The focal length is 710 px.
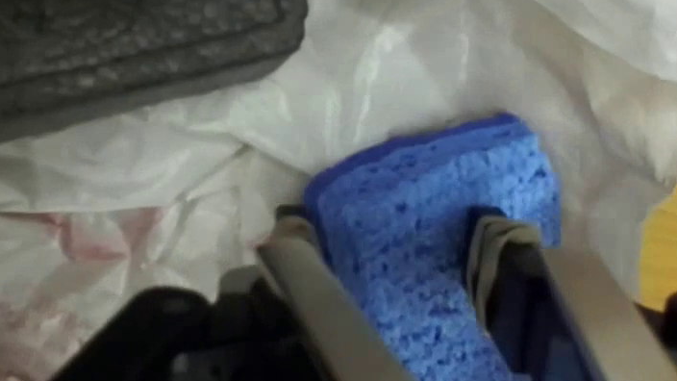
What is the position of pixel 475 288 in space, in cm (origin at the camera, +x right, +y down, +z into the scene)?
(3.1, 2.3, 17.0)

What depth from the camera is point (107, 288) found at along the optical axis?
178 millimetres

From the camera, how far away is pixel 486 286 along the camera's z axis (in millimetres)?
165

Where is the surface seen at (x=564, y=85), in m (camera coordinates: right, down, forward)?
(0.051, -0.024, 0.166)

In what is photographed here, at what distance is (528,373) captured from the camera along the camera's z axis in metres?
0.146

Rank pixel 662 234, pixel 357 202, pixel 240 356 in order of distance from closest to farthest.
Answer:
1. pixel 240 356
2. pixel 357 202
3. pixel 662 234

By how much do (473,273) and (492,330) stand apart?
0.68 inches

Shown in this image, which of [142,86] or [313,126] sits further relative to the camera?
[313,126]

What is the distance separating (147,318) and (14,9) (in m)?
0.060

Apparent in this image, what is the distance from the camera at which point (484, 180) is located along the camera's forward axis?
0.556 ft

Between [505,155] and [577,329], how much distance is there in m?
0.063

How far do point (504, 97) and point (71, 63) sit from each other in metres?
0.103

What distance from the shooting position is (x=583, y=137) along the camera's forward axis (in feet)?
0.545

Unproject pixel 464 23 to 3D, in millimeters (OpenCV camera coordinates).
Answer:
(30, -40, 169)

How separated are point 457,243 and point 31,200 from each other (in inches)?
3.94

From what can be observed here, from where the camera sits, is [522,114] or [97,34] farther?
[522,114]

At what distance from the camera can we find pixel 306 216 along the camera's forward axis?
0.166 meters

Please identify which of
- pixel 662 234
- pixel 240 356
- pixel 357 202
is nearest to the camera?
pixel 240 356

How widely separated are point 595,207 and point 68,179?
122mm

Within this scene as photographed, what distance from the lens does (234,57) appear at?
0.439 feet

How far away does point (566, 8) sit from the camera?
134 millimetres

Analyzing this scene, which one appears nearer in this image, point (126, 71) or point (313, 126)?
point (126, 71)

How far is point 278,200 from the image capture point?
0.179m
